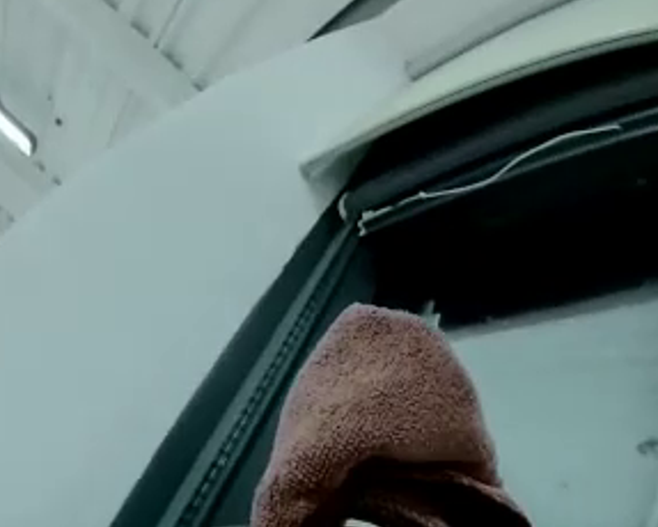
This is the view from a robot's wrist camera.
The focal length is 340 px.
Going straight from point <189, 470> to the red cloth near <367, 413> covers 281mm.
From where the picture was taken, point <255, 351> is about 374mm away.
The red cloth near <367, 413> has a depth from the camera of 84mm.
